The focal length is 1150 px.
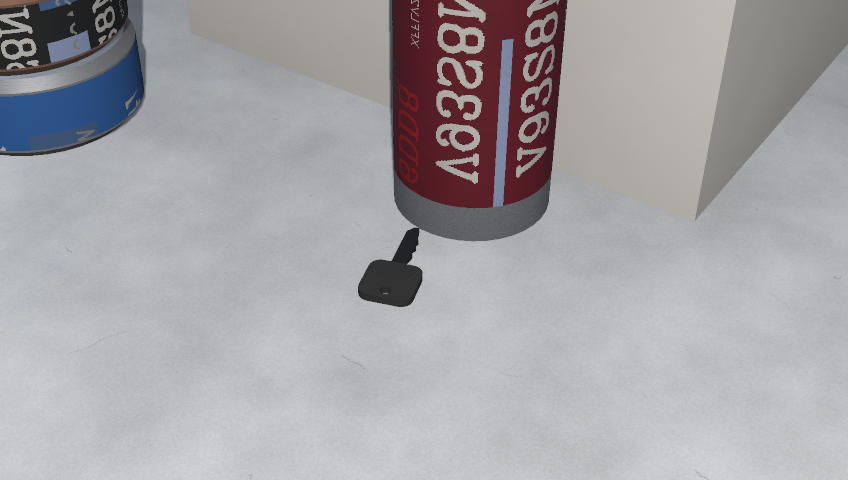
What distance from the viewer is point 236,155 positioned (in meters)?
0.466

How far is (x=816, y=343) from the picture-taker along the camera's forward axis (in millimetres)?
379

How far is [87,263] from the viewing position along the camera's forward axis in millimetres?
409

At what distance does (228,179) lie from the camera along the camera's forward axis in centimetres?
45.2

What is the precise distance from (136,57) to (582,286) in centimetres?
21.4

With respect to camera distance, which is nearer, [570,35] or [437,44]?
[437,44]

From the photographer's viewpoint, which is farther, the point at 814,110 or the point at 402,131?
the point at 814,110

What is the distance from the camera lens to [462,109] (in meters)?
0.388

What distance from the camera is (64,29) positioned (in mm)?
440

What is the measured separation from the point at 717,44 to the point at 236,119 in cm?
20.4

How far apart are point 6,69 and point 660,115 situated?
24.7 cm

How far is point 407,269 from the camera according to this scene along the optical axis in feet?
1.324

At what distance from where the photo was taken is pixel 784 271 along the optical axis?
409 mm

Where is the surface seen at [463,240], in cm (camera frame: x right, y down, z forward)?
(1.4, 0.0, 42.2)

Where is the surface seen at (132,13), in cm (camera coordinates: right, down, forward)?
(-14.3, -11.1, 56.6)

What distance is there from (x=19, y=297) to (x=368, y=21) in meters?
0.181

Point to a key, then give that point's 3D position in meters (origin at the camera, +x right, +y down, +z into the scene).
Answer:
(393, 276), at (-0.011, 0.013, 0.400)

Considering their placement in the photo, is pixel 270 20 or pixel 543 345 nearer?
pixel 543 345
